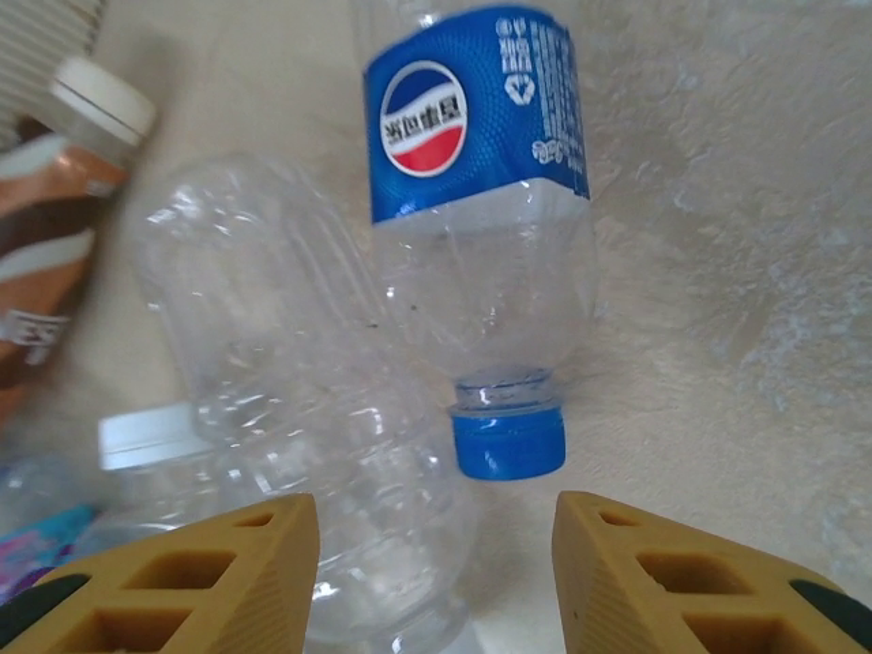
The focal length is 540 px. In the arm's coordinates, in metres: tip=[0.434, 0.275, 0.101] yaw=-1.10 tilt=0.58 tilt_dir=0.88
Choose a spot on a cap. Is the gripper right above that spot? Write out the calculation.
Cap: pixel (507, 439)
Where the gripper would land: (482, 466)
Offset right in the image: about 0.007 m
Offset up in the image: about 0.007 m
Image right, in the arm's axes = (cos(yaw), sin(yaw)) = (cos(-1.10), sin(-1.10)) = (0.454, -0.891)
Image up, in the arm's axes = (-sin(yaw), cos(yaw)) = (0.891, 0.454)
Move = offset right * image right + offset up * image up = 0.007 * (0.454, -0.891) + 0.007 * (0.891, 0.454) = (0.009, -0.003) m
New position = tip + move = (0.434, 0.275) + (0.009, -0.003) = (0.443, 0.272) m
Distance to move = sqrt(0.009^2 + (-0.003)^2) = 0.009 m
Lined up (within 0.02 m)? 0.009 < 0.02, so yes
